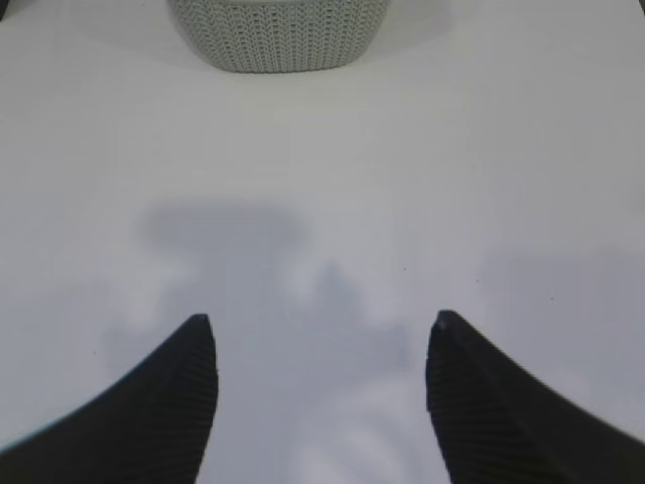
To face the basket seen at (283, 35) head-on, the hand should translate 0.018 m to the left and 0.052 m up.
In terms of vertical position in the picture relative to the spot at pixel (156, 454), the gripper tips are further up.
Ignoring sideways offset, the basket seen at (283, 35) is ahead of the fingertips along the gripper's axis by 0.224 m.
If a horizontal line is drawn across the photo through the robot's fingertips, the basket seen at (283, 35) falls above it.
